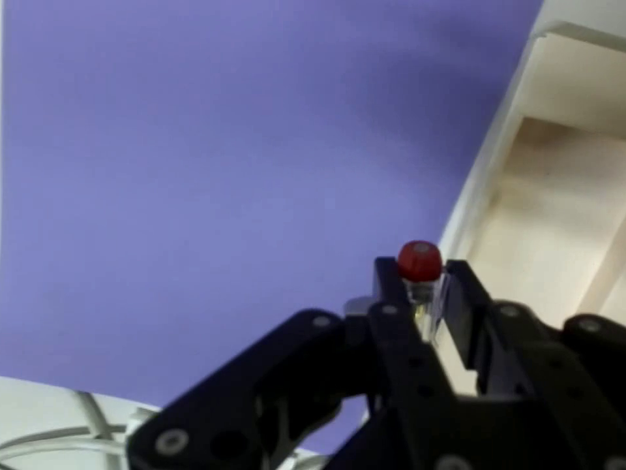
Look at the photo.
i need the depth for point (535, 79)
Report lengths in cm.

21.7 centimetres, roughly.

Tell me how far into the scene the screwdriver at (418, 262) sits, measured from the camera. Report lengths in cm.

15.8 centimetres from the camera.

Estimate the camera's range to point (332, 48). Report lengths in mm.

Approximately 244 millimetres.

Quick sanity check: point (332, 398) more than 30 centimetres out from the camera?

No

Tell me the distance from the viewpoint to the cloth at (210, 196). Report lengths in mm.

Depth: 286 millimetres.

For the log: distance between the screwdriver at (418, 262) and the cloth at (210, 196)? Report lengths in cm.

Best guess: 16.2 centimetres.

